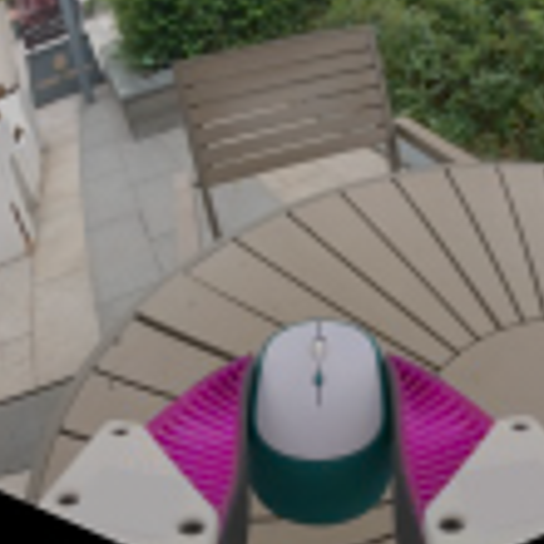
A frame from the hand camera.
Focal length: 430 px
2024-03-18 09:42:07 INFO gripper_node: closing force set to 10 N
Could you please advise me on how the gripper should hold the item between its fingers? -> Grip it gently by its sides and keep it level so that it doesn't slip or get scratched.
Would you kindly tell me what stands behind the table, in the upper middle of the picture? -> It is an outdoor chair with a slatted back.
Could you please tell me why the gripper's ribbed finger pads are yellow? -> They're actually bright pink or magenta.
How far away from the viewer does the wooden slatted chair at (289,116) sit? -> About 893 millimetres
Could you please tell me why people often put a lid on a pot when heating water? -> A lid keeps the heat in, so the water boils faster and uses less energy.
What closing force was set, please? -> 10 N.
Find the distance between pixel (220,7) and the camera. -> About 2662 millimetres
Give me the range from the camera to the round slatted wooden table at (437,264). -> About 390 millimetres
